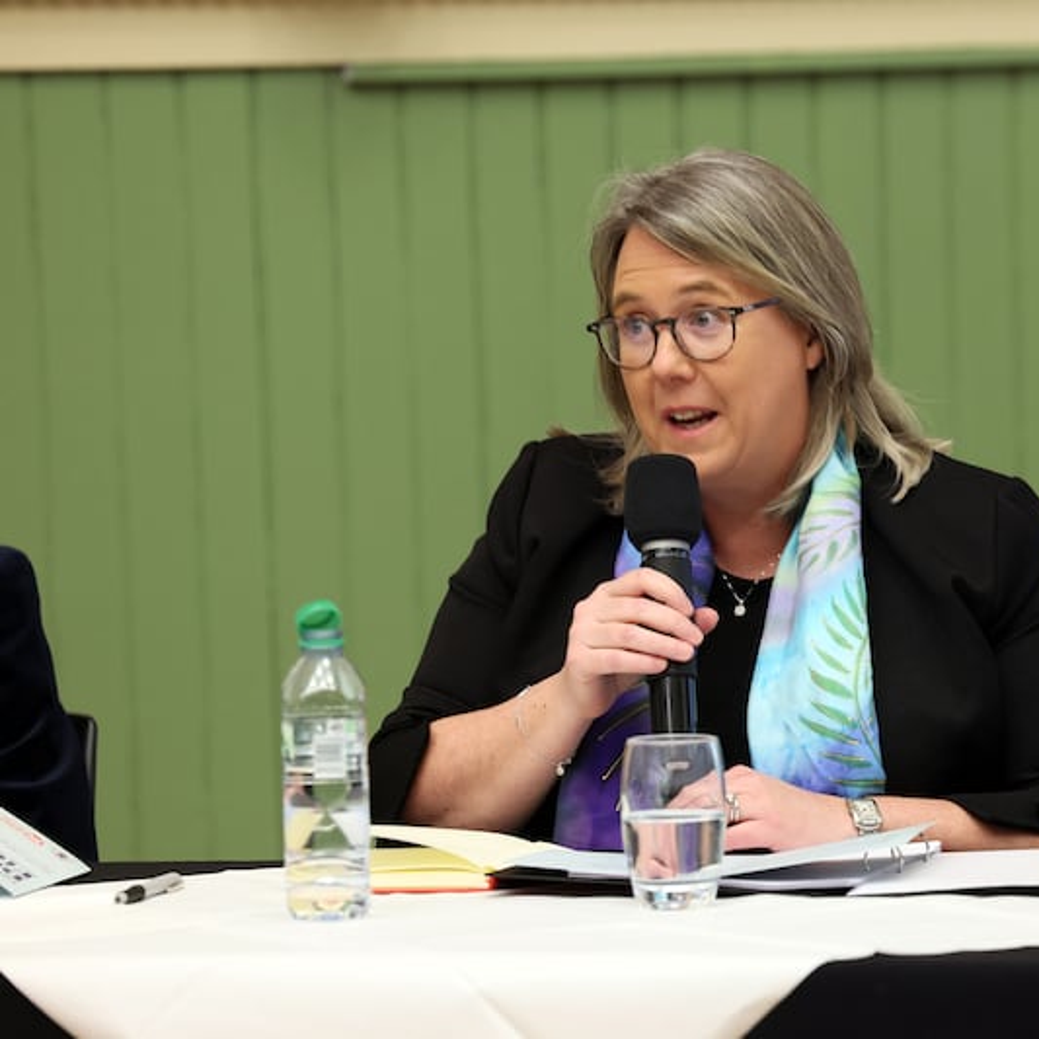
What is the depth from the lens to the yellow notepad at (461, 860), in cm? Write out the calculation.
Edges: (372, 847), (553, 847)
Physical size across the line of sight ≈ 13.7 cm
Size in pixels = 553 - 372 = 181 px
Focal length ≈ 7780 px
Depth = focal length × physical size / size in pixels = 7780 × 13.7 / 181 = 588.9 cm
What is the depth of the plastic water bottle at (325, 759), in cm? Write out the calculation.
Edges: (319, 600), (329, 919)
Physical size across the line of sight ≈ 23.4 cm
Size in pixels = √((329 - 319)² + (919 - 600)²) = 319 px
Depth = focal length × physical size / size in pixels = 7780 × 23.4 / 319 = 570.7 cm
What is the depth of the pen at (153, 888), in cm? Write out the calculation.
Edges: (114, 901), (183, 877)
Physical size across the line of sight ≈ 5.5 cm
Size in pixels = √((183 - 114)² + (901 - 877)²) = 73 px
Depth = focal length × physical size / size in pixels = 7780 × 5.5 / 73 = 586.2 cm
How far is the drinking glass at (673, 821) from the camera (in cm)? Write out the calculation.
Edges: (673, 733), (673, 909)
Physical size across the line of sight ≈ 12.8 cm
Size in pixels = 909 - 733 = 176 px
Depth = focal length × physical size / size in pixels = 7780 × 12.8 / 176 = 565.8 cm
